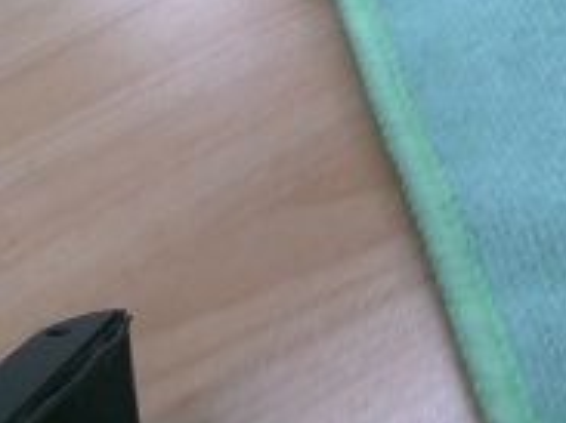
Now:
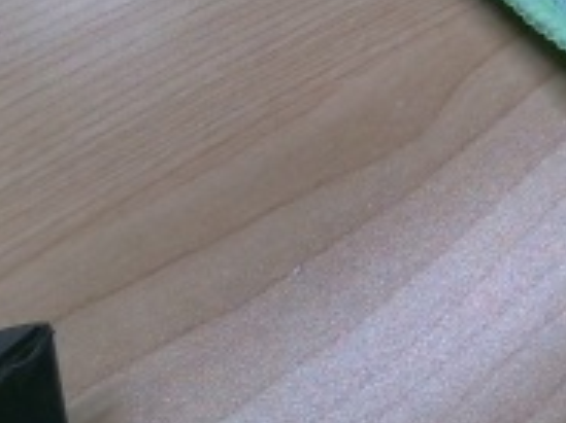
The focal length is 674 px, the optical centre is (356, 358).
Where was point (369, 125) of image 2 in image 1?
out of view
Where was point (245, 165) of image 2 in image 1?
out of view
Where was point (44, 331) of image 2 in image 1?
on the gripper
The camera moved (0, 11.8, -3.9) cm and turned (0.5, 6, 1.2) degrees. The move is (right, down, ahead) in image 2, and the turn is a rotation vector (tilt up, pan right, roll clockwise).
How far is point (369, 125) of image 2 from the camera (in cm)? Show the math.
Match in image 1: out of view, so can't triangulate
Depth by eye ≈ 12.0 cm
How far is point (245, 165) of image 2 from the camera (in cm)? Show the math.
Match in image 1: out of view, so can't triangulate
Depth by eye ≈ 11.7 cm
